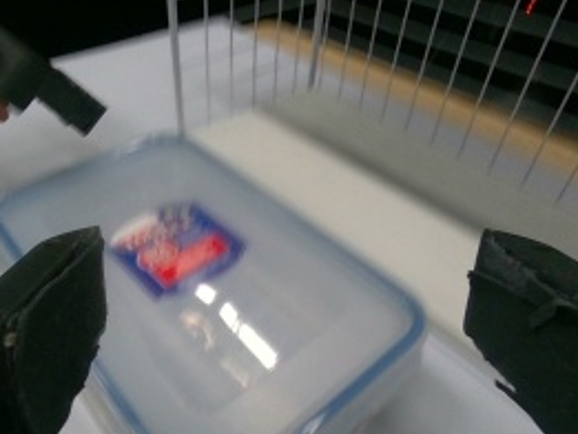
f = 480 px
**What's the z-distance of the spot at [85, 319] from the camera? I need it in mm. Answer in a sentence.**
As far as I can tell, the spot at [85, 319] is 82 mm from the camera.

**Give the pixel coordinates of the box.**
[213, 302]

**For this image, determine the depth of the spot at [508, 156]. I need it in mm. Answer in a sentence.**
The spot at [508, 156] is at a depth of 403 mm.

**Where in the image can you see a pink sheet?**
I don't see a pink sheet.

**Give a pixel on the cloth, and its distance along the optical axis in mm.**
I can't find the cloth in this picture.

